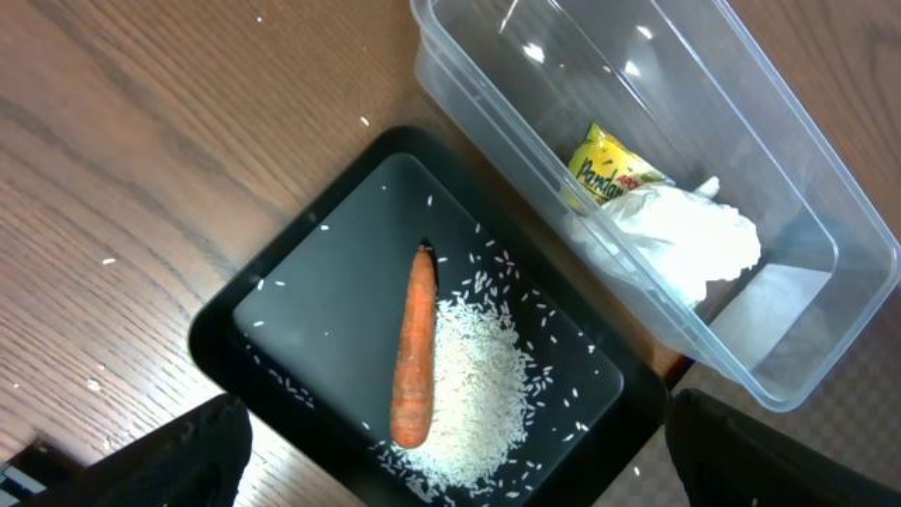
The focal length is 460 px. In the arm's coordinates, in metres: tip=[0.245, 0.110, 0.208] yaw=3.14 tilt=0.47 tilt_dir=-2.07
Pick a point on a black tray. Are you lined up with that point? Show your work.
Black tray: pixel (304, 364)
Going straight down, the gripper lands at: (377, 288)
Offset right in the picture ~ -0.047 m
Offset up in the picture ~ -0.049 m
Picture right, in the arm's axes = (cos(yaw), sin(yaw)) = (cos(3.14), sin(3.14)) = (-1.000, 0.002)
Picture up, in the arm's axes = (-sin(yaw), cos(yaw)) = (-0.002, -1.000)
Move = offset right * picture right + offset up * picture up = -0.047 * (-1.000, 0.002) + (-0.049) * (-0.002, -1.000) = (0.047, 0.049) m
Target = tip + move = (0.245, 0.110) + (0.047, 0.049) = (0.292, 0.159) m
Length of the move = sqrt(0.047**2 + 0.049**2) = 0.068 m
Lined up (within 0.02 m)? 0.068 >= 0.02, so no
